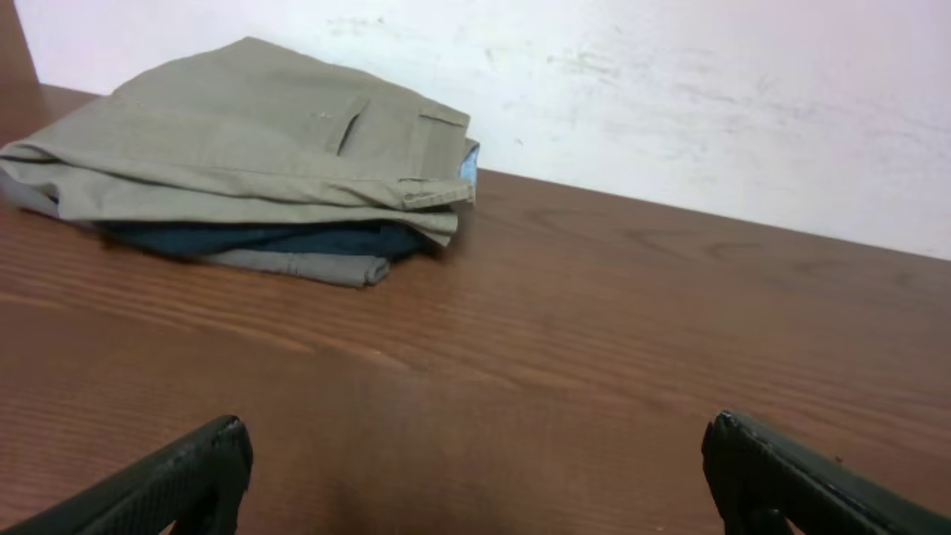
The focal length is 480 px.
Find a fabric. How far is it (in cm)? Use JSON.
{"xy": [354, 272], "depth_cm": 36.5}
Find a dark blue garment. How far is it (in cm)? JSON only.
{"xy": [361, 238], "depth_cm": 36.6}
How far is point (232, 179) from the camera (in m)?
0.332
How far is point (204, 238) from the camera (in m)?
0.346
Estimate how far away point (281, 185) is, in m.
0.336
